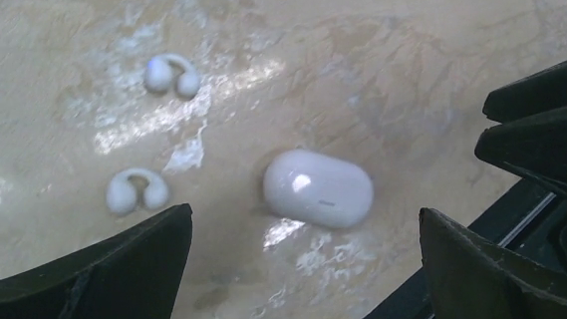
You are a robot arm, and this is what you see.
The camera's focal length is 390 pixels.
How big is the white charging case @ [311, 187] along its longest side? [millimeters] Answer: 64 mm
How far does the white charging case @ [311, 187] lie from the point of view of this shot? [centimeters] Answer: 21 cm
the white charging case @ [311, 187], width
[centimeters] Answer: 4 cm
